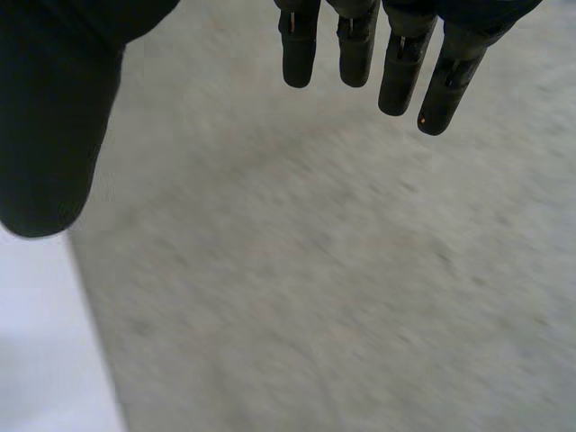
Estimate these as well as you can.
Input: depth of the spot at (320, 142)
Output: 634 millimetres.
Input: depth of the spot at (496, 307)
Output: 558 millimetres.
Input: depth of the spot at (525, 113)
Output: 634 millimetres.
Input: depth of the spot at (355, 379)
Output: 540 millimetres.
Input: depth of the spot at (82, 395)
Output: 468 millimetres.
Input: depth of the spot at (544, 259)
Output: 573 millimetres.
